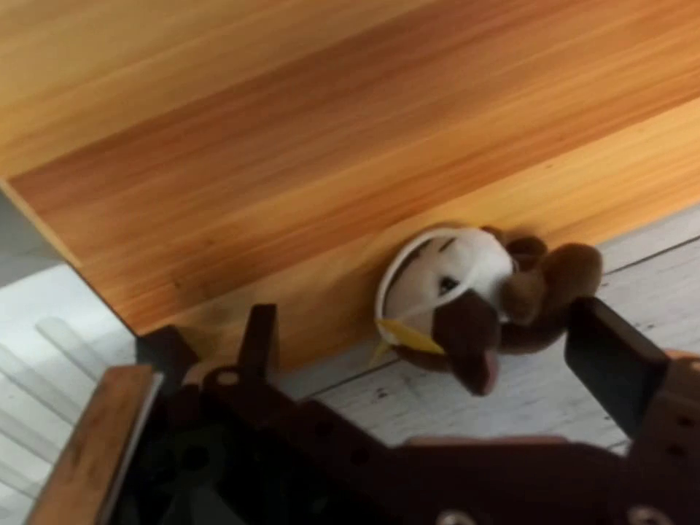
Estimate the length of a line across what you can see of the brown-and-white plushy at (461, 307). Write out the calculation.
True size ~ 5.5 cm
Edges: (378, 292), (565, 326)
Apparent size = sqrt((565 - 378)**2 + (326 - 292)**2) = 190 px
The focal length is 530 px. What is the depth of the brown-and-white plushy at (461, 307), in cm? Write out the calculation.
Distance from the camera = focal length * true size / apparent size = 530 * 5.5 / 190 = 15.3 cm
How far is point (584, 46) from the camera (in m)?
0.137
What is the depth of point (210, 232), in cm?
14.6
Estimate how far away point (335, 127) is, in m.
0.134
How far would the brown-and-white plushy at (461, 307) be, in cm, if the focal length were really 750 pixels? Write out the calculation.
Distance from the camera = focal length * true size / apparent size = 750 * 5.5 / 190 = 21.7 cm
